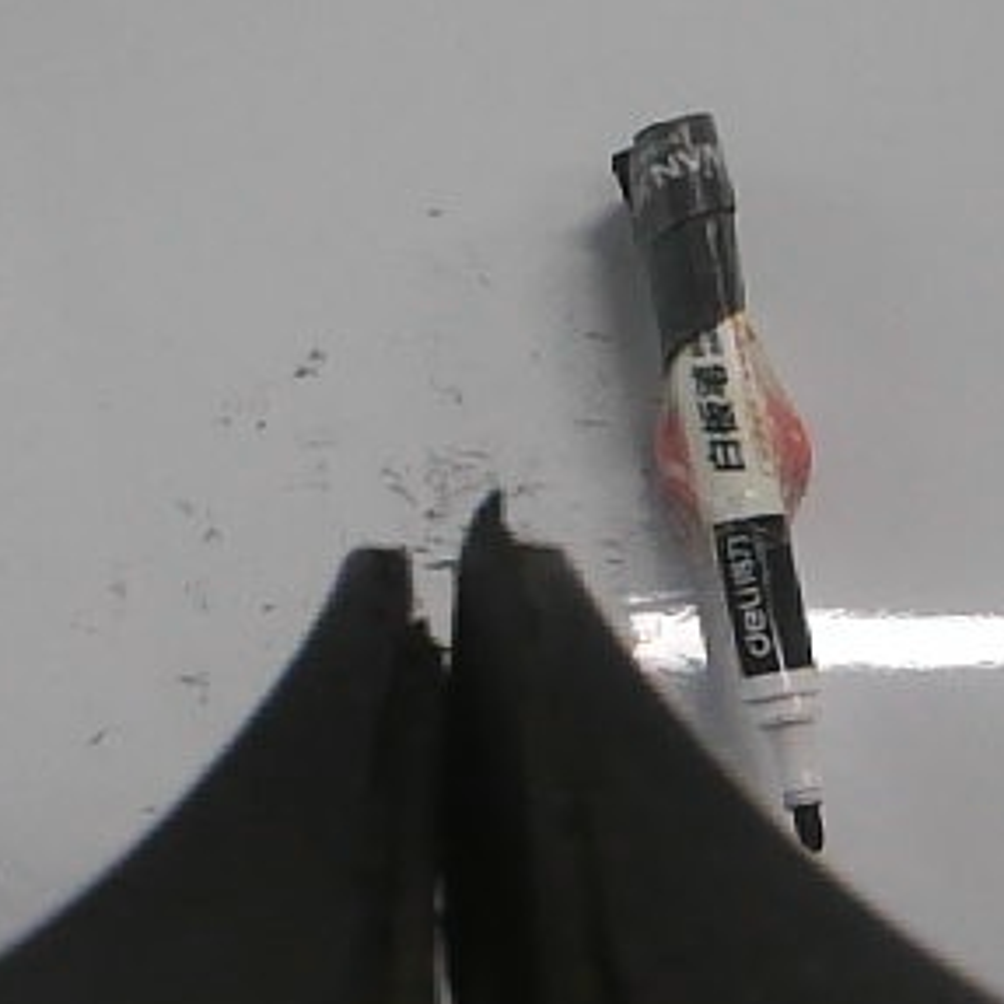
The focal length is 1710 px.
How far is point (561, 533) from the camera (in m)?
0.342
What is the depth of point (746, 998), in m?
0.068
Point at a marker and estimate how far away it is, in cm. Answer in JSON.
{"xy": [729, 428], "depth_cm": 32.0}
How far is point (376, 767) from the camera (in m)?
0.091
